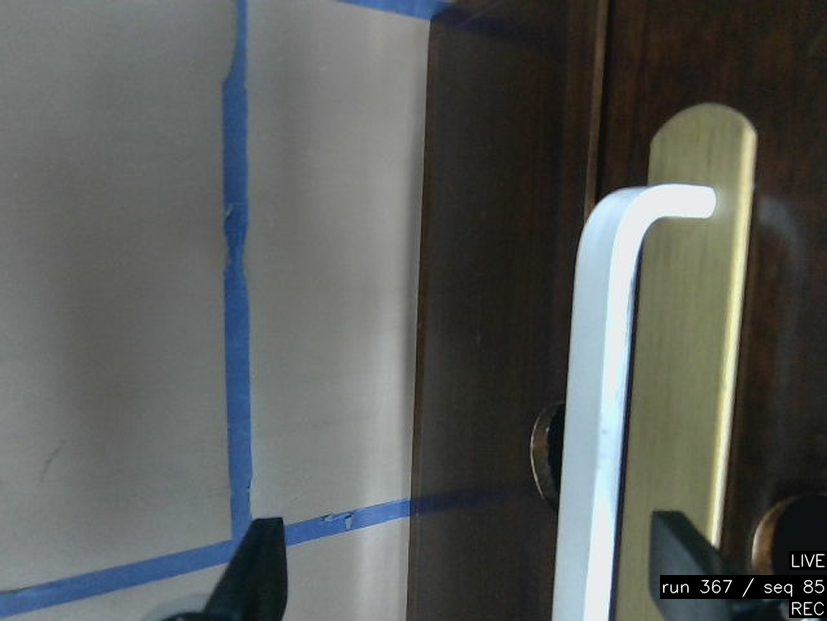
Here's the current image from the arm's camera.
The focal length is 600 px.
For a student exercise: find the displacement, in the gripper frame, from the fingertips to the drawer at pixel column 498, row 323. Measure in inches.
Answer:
0.8 inches right, 1.7 inches up, 3.3 inches forward
